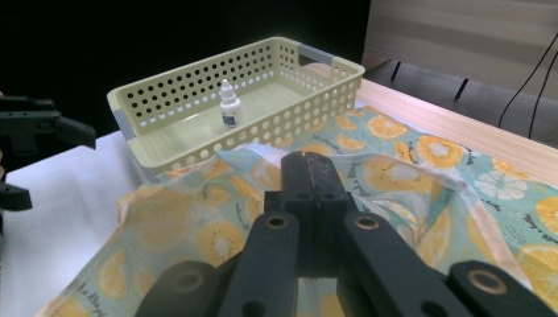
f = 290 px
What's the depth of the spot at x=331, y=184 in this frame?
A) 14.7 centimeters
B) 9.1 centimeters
B
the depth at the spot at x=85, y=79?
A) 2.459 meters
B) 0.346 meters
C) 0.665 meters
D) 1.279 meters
C
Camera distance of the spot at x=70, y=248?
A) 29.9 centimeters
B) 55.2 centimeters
A
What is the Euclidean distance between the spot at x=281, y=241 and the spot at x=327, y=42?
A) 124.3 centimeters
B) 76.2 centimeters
A
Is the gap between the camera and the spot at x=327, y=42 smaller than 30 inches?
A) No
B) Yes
A
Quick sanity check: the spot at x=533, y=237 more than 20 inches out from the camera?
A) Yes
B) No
B
